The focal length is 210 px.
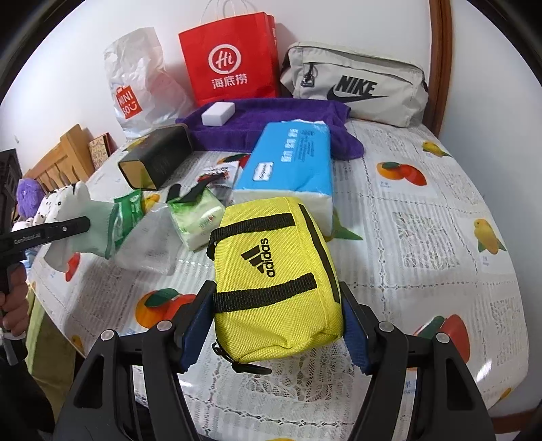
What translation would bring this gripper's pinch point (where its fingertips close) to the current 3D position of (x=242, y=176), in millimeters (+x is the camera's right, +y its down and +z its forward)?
(-32, -87, 59)

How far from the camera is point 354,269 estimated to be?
0.576 feet

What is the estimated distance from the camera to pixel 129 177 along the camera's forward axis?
28.3cm

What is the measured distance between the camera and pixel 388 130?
365mm

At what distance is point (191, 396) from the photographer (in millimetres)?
114

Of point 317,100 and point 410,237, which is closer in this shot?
point 410,237

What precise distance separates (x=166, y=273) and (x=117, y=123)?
863 millimetres

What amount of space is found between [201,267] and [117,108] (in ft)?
1.99

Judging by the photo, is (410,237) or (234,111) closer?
(410,237)

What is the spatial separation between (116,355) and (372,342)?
0.322 ft

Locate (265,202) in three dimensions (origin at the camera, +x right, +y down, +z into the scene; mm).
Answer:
(-7, -20, 146)

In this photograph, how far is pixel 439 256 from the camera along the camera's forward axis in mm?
170

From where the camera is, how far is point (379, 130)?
36.1 centimetres

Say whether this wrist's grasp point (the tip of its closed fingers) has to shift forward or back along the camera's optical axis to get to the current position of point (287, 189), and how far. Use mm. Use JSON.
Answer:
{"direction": "forward", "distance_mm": 41}

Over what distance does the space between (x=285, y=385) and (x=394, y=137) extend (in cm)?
43.6

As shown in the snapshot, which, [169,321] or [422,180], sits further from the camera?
[422,180]

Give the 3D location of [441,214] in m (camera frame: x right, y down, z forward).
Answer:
(0.214, -0.022, 0.207)

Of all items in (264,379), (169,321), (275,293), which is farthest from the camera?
(264,379)

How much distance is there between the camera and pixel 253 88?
17.11 inches

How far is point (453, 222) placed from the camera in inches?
7.73

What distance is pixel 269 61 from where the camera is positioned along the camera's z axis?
14.84 inches

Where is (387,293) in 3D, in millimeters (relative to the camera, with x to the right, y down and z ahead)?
(97, 54, 156)

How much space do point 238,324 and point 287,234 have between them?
0.06m

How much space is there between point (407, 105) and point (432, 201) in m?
0.29

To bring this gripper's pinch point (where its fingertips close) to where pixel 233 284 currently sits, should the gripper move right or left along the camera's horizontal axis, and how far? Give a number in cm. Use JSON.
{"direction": "left", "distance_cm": 2.3}

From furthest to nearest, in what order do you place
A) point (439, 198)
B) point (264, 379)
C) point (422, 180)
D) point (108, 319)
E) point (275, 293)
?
point (422, 180)
point (439, 198)
point (108, 319)
point (264, 379)
point (275, 293)

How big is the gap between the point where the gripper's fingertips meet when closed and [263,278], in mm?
26
